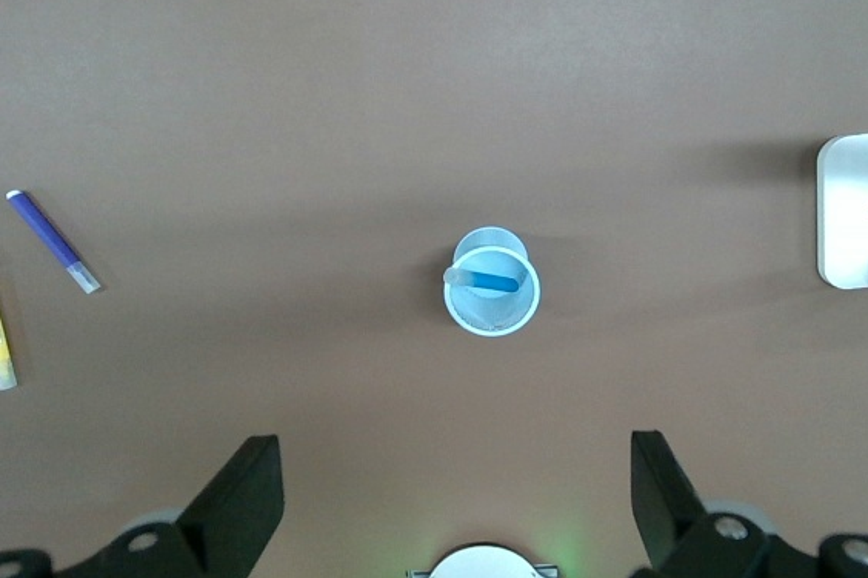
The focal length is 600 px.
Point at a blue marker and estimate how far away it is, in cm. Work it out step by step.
Pixel: (19, 200)
Edge pixels: (12, 191), (95, 290)
Size in the image = √((95 − 12)² + (290 − 191)²) = 129 px
True size ≈ 13.3 cm
Distance from the camera = focal length × true size ÷ size in the image = 600 × 13.3 ÷ 129 = 61.9 cm
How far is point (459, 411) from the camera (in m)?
0.70
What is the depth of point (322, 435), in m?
0.70
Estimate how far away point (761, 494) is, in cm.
72.2
